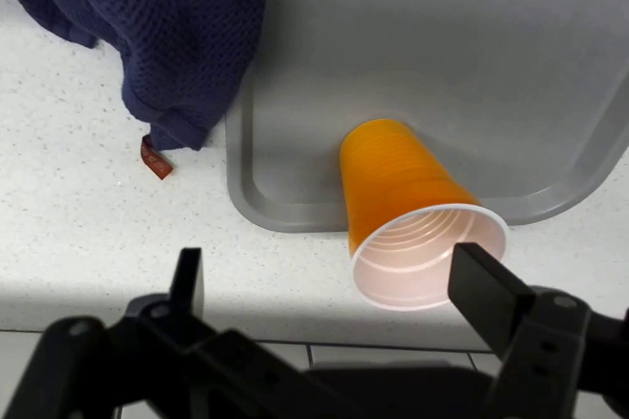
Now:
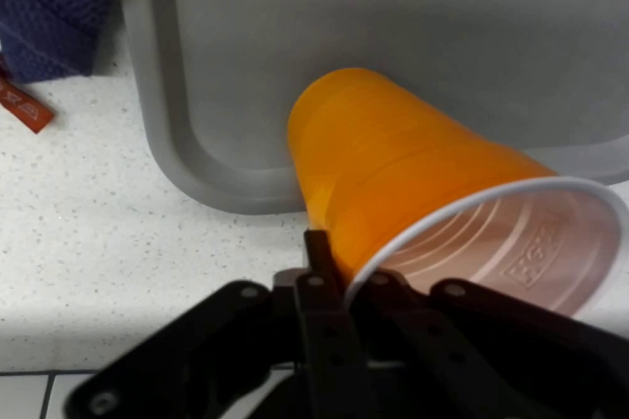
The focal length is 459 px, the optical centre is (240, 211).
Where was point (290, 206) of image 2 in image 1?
[313, 228]
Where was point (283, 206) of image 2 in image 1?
[308, 228]
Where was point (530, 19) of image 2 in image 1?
[462, 124]
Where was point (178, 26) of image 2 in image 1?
[252, 124]
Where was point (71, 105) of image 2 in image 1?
[182, 162]
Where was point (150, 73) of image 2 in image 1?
[235, 151]
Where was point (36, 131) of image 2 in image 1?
[161, 178]
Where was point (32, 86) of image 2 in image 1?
[162, 152]
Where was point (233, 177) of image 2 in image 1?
[275, 208]
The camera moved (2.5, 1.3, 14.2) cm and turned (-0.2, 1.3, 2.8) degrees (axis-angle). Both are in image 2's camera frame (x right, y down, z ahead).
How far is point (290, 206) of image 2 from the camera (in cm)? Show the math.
In image 1: (313, 228)
Lens distortion: small
With the camera's turn undone = (313, 228) rotated by (0.2, -1.3, -2.8) degrees = (303, 223)
Parallax in y = 223 − 206 = 17 px
Pixels from centre = 223 − 211 = 12 px
Depth = (focal length × move down − pixels from centre × move ahead) / parallax = (459 × 1.3 − 12 × 14.2) / 17 = (596.7 − 170.4) / 17 = 426.3 / 17 = 25.1 cm
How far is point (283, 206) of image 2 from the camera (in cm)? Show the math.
In image 1: (308, 228)
Lens distortion: small
With the camera's turn undone = (308, 228) rotated by (0.2, -1.3, -2.8) degrees = (298, 223)
Parallax in y = 223 − 206 = 17 px
Pixels from centre = 223 − 211 = 12 px
Depth = (focal length × move down − pixels from centre × move ahead) / parallax = (459 × 1.3 − 12 × 14.2) / 17 = (596.7 − 170.4) / 17 = 426.3 / 17 = 25.1 cm
